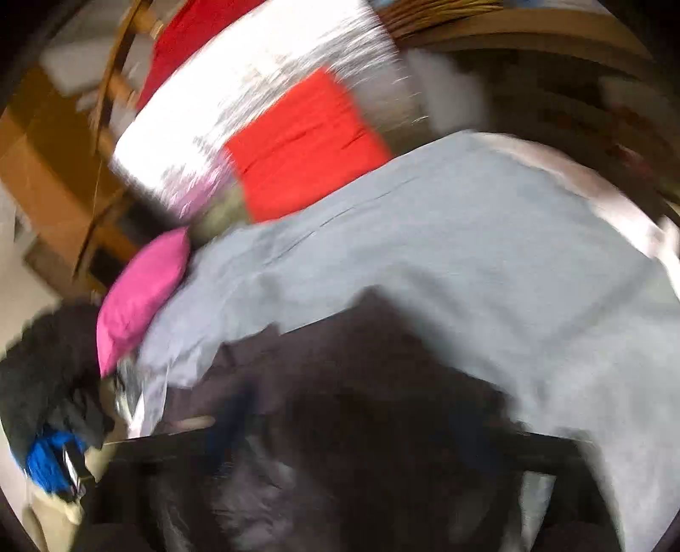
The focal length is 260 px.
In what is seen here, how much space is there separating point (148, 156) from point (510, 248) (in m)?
1.059

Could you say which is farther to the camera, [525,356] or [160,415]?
[160,415]

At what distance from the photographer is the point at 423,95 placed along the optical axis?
0.597m

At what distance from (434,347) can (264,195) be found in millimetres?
601

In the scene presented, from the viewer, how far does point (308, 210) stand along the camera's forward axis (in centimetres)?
51.6

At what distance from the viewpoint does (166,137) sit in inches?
23.68

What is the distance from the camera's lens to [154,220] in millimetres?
831

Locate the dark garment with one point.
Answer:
(361, 382)

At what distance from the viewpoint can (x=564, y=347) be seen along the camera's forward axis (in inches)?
5.90

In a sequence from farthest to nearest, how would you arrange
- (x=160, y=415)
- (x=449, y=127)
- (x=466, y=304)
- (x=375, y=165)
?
(x=449, y=127)
(x=375, y=165)
(x=160, y=415)
(x=466, y=304)

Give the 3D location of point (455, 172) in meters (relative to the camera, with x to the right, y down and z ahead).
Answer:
(0.173, -0.196, 0.346)

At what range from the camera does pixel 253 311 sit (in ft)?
1.295

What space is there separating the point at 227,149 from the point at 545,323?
0.879 meters

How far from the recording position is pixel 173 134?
602 millimetres

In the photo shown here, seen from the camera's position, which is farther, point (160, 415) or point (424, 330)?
point (160, 415)

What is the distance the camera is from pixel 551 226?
0.207 metres

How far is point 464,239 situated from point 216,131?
812mm

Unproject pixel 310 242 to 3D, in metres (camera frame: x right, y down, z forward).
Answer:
(-0.054, -0.090, 0.414)
